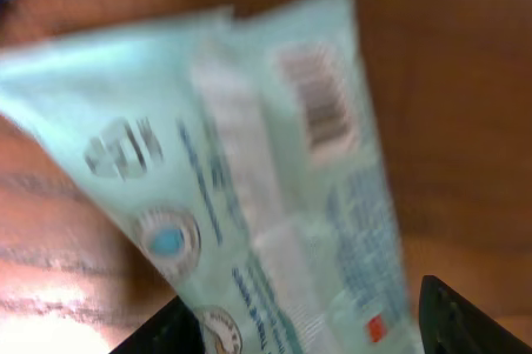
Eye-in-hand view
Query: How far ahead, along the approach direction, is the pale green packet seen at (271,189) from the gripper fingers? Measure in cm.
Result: Around 2.3 centimetres to go.
